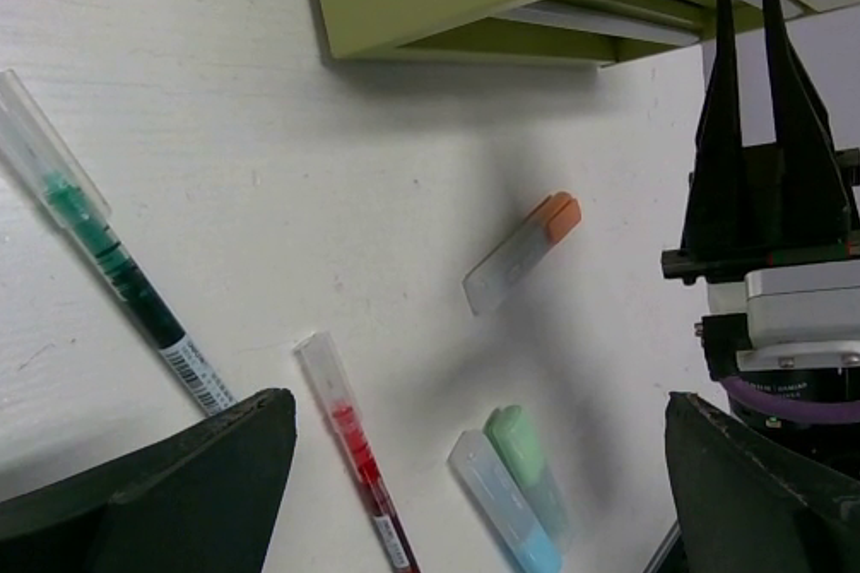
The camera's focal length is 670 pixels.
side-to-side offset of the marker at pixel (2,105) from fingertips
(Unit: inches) left 4.8 in
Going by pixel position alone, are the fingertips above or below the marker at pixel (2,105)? below
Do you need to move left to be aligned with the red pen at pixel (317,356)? yes
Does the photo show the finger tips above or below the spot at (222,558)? above
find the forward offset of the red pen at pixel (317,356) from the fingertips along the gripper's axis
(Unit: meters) 0.072 m
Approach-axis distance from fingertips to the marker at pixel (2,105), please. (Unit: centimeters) 6.8 cm
